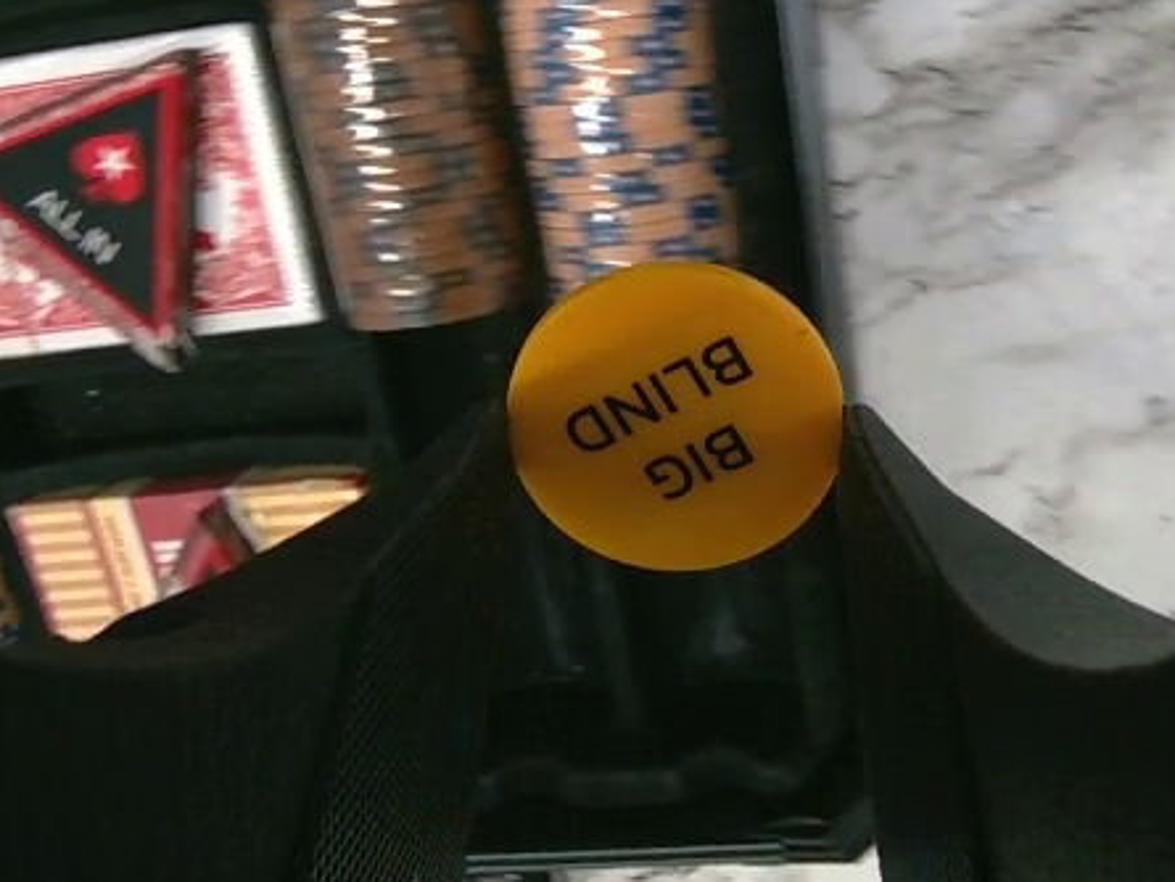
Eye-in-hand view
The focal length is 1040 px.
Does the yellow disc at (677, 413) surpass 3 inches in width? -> nope
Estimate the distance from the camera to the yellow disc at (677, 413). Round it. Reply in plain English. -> It's 6 inches away.
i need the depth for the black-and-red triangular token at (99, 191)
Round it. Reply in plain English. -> The depth is 9 inches.
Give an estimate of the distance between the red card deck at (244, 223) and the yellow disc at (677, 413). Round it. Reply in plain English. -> Around 5 inches.
